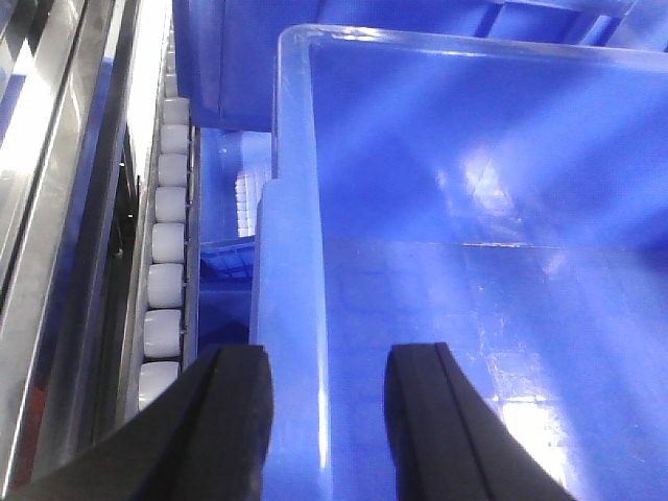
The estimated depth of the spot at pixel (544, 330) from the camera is 37.5 cm.
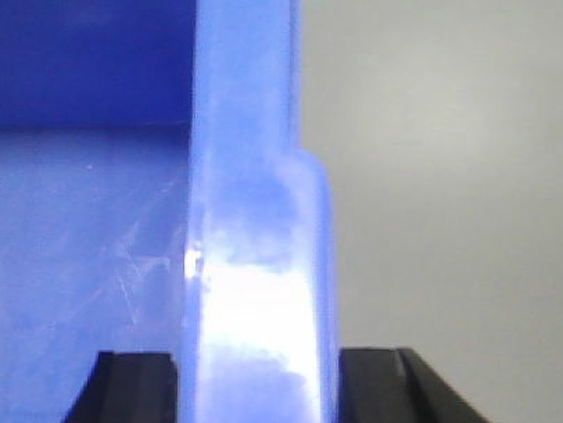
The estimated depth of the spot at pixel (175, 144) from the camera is 30.3 cm.
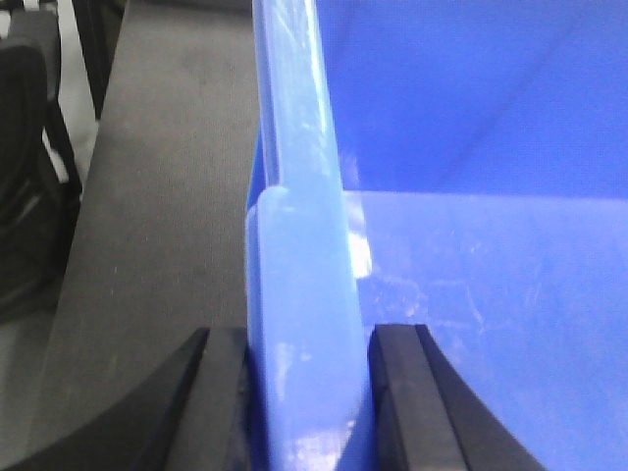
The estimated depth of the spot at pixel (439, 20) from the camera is 22.2 cm.
